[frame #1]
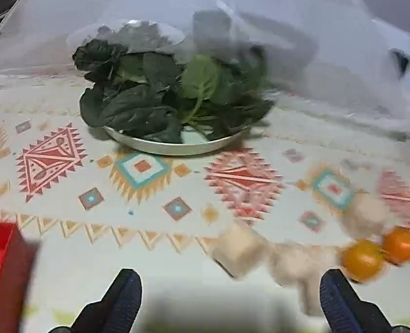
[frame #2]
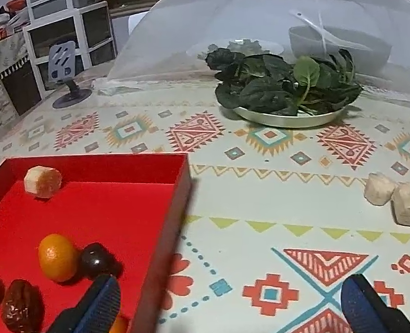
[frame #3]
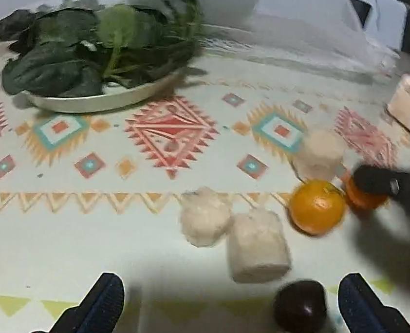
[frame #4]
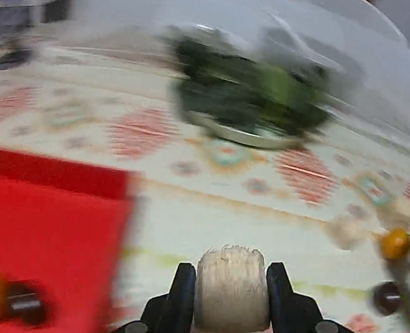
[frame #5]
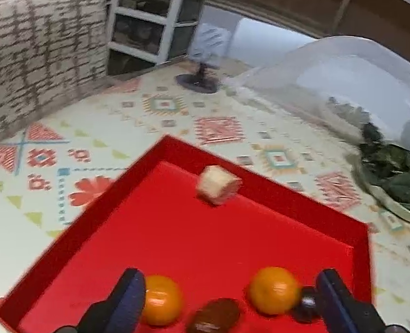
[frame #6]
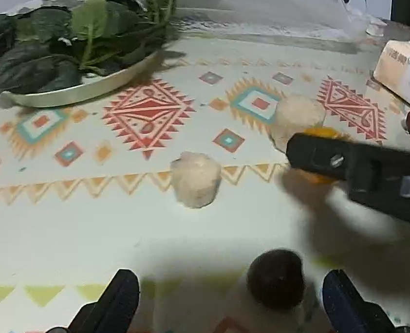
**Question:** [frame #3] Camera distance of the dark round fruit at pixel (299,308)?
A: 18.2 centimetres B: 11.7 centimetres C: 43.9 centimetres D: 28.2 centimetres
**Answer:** B

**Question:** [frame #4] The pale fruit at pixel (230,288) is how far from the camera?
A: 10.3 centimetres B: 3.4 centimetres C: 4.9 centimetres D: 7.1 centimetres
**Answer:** A

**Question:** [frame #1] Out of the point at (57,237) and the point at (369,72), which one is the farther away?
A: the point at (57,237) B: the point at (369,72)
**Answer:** B

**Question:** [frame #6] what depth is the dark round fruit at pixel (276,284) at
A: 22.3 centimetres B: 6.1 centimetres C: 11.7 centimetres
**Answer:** C

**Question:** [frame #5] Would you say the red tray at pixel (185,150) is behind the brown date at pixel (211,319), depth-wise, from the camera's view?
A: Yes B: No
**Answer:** A

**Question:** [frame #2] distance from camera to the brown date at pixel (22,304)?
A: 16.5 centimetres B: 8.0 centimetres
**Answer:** A

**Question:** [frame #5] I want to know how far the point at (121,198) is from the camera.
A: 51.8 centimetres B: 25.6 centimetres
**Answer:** B

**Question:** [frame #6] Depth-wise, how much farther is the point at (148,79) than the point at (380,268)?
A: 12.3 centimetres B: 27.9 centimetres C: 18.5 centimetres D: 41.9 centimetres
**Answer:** A

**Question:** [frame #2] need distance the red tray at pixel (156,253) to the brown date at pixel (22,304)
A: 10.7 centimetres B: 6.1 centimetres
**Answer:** A

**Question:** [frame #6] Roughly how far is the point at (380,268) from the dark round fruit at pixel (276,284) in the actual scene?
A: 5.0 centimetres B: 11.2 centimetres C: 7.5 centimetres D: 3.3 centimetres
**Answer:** C

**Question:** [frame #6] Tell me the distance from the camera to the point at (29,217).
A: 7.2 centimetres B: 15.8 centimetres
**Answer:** B

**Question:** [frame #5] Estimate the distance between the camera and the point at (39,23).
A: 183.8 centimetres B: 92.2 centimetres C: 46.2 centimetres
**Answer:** C

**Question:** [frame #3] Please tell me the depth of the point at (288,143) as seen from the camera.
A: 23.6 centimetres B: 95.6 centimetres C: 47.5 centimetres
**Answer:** A

